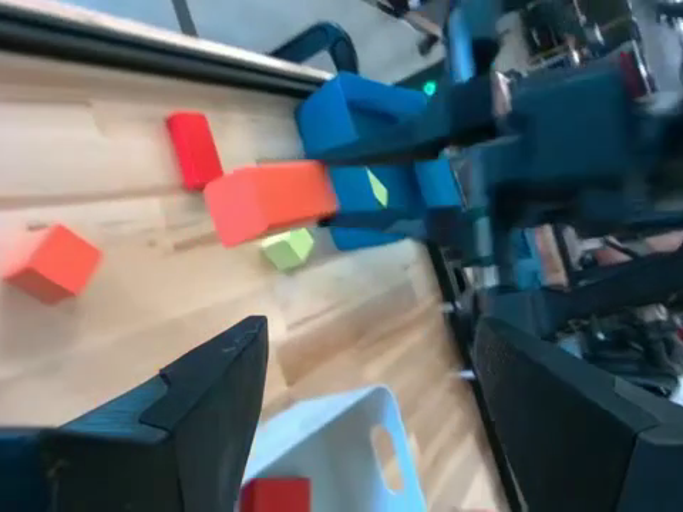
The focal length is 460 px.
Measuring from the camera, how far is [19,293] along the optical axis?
252mm

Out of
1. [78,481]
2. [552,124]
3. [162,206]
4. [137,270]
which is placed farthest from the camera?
[162,206]

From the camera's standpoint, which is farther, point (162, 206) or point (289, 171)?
point (162, 206)

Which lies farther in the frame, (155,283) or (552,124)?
(155,283)

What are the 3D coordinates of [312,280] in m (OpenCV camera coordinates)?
(-0.029, 0.025, 0.461)

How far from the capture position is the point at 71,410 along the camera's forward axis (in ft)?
0.851

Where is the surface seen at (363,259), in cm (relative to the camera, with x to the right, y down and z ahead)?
(2.6, 0.4, 55.2)

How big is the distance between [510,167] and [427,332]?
44.2 centimetres

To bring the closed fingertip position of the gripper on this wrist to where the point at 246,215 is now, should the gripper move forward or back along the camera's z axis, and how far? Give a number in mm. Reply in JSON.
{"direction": "forward", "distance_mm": 102}

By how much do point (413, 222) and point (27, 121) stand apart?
0.790ft

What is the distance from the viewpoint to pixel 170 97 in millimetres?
373

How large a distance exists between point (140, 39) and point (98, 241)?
0.532 feet

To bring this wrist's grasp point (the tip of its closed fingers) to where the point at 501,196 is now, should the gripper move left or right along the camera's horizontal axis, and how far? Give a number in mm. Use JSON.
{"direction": "right", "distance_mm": 71}

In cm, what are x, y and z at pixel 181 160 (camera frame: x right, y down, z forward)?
(-12.6, -7.6, 36.2)

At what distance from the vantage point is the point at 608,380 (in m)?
0.075

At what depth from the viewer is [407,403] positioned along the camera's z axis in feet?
1.803

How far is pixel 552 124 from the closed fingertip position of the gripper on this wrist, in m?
0.162

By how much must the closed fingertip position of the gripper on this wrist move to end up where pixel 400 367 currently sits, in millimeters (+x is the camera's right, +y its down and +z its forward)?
(62, 115, 449)

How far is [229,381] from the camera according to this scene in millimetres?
75

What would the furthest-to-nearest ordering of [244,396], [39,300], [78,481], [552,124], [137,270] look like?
[137,270]
[39,300]
[552,124]
[244,396]
[78,481]

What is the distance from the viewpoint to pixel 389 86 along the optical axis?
1.882 ft

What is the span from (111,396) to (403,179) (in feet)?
1.650

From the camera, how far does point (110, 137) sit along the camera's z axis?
1.050ft

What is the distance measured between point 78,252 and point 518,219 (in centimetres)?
23.9

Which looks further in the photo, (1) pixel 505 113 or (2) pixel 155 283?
(2) pixel 155 283

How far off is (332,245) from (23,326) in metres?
0.308

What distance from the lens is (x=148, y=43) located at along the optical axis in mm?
351
